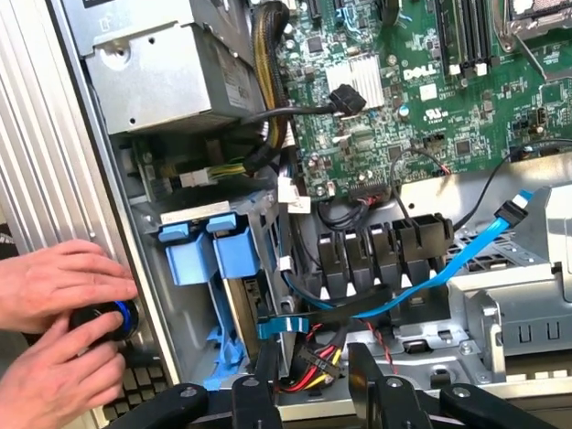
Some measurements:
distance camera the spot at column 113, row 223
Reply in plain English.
Relative to the camera, the spot at column 113, row 223 sits at a depth of 40.5 cm.
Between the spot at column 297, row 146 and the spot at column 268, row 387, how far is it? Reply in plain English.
The spot at column 297, row 146 lies at a distance from the spot at column 268, row 387 of about 25.4 cm.
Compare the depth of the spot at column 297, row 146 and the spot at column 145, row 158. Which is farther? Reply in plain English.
Of the spot at column 297, row 146 and the spot at column 145, row 158, the more distant from the viewpoint is the spot at column 297, row 146.
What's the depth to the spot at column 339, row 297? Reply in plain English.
The spot at column 339, row 297 lies at roughly 27.4 cm from the camera.
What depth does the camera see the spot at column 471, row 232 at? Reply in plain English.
The spot at column 471, row 232 sits 34.4 cm from the camera.
